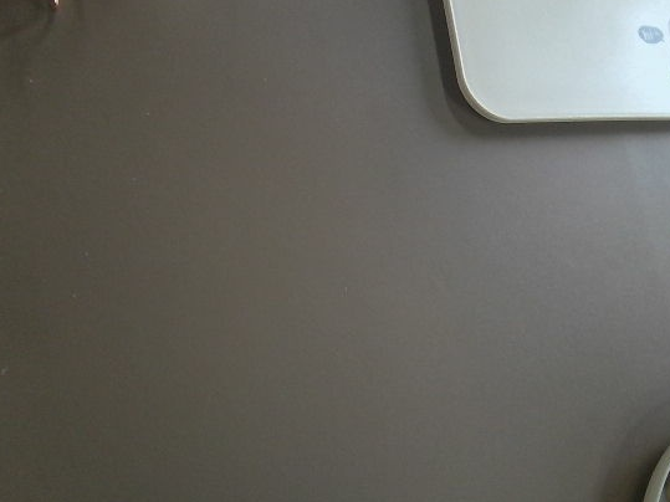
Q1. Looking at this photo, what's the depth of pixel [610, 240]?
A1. 16.8 inches

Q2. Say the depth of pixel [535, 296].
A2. 15.7 inches

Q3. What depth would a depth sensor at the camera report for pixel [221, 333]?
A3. 12.8 inches

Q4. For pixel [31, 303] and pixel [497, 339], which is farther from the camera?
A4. pixel [497, 339]

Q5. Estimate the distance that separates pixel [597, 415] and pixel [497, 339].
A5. 3.7 inches

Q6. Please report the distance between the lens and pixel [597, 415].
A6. 15.6 inches

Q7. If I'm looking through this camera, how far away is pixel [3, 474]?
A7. 11.1 inches

